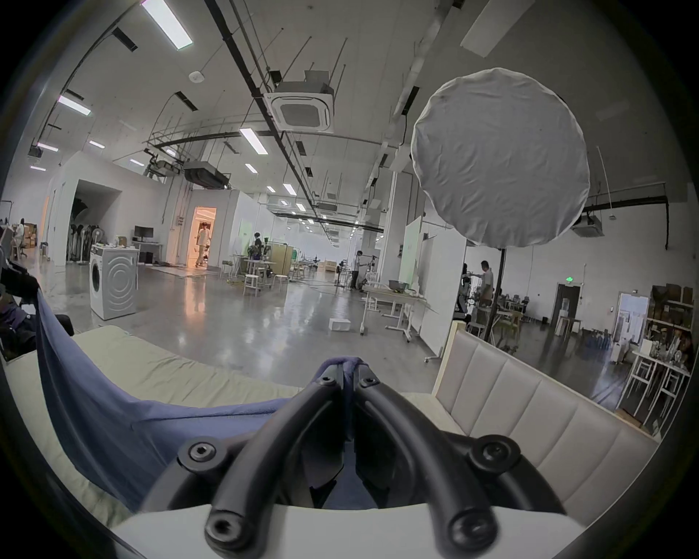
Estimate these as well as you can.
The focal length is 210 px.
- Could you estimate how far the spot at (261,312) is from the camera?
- 11.0ft
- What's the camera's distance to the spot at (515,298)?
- 22.1ft
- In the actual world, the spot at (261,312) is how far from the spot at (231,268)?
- 10.8ft
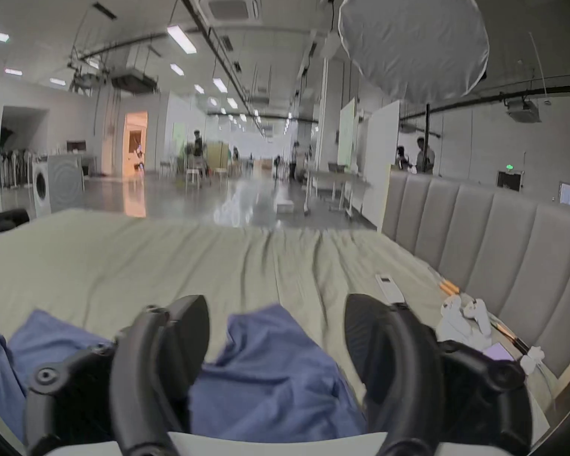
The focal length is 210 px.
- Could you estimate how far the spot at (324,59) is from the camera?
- 16.4ft
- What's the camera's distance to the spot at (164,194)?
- 13.2ft
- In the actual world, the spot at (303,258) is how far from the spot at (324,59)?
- 22.3ft
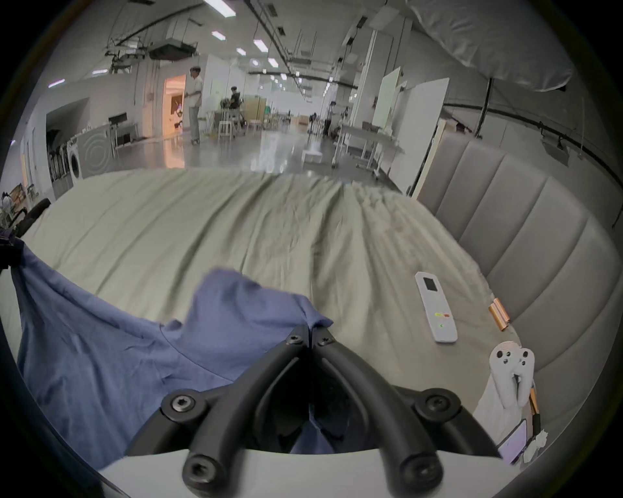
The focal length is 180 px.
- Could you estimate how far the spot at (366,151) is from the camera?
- 13.2ft
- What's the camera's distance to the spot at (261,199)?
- 1.5ft
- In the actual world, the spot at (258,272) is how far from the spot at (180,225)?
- 0.7ft
